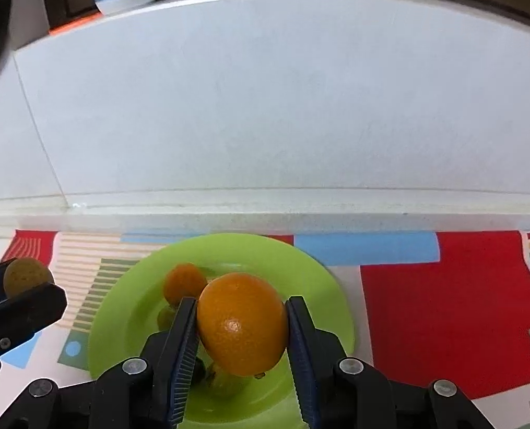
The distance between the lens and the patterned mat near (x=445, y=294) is 26.8 centimetres.
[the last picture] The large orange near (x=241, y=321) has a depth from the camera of 9.7 centimetres.
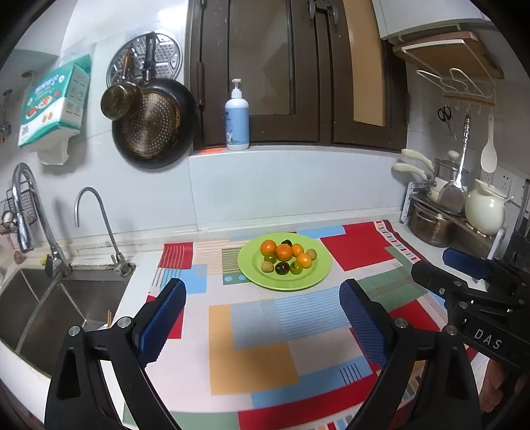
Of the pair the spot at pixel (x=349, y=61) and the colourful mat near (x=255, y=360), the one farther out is the spot at pixel (x=349, y=61).
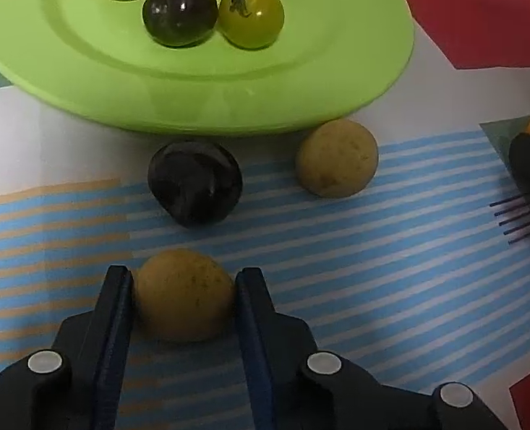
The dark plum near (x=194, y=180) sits 12.6 centimetres from the camera.
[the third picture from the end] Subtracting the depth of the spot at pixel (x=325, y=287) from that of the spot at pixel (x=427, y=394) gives -20.6 centimetres.
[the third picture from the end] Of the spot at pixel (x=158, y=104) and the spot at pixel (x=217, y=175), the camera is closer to the spot at pixel (x=158, y=104).
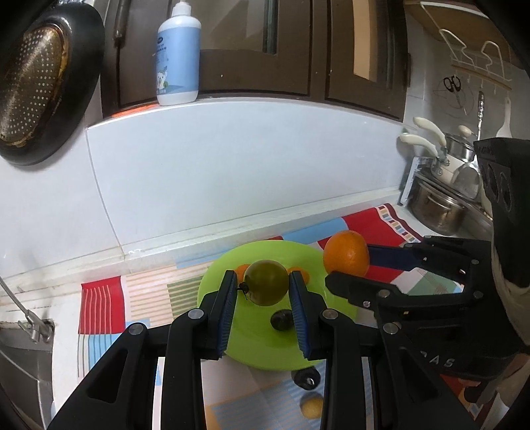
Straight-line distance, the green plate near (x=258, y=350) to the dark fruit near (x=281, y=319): 4.6 centimetres.
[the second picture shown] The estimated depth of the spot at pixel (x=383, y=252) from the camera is 49.9 centimetres.
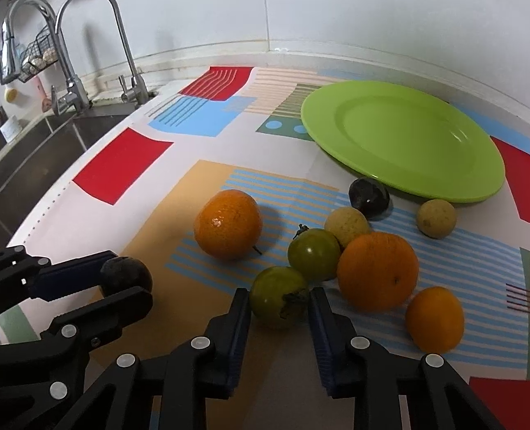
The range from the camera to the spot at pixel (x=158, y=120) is 28.3 centimetres.
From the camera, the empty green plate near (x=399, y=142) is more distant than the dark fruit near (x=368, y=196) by 6.2 centimetres.
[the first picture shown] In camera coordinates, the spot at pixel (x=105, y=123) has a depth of 27.7 centimetres.
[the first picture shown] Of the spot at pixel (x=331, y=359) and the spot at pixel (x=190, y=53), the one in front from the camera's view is the spot at pixel (x=331, y=359).
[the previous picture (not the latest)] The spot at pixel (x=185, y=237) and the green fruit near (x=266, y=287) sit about 23.5 centimetres from each other.
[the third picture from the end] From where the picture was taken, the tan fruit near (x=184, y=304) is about 10.3 centimetres away.
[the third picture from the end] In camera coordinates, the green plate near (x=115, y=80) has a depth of 15.0 centimetres.
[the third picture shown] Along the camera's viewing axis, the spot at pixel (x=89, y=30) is 17.2 centimetres out.
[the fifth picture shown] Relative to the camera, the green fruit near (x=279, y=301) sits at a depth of 10.4 centimetres.
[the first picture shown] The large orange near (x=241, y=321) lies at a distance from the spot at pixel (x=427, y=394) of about 6.0 centimetres.
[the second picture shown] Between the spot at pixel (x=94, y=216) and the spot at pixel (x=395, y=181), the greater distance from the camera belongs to the spot at pixel (x=395, y=181).
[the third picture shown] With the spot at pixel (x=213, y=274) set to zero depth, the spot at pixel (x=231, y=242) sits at 3.2 centimetres.
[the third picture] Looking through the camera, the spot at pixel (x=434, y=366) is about 13.3 centimetres away.
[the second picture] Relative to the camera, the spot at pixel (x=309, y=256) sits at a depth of 45.0 centimetres.
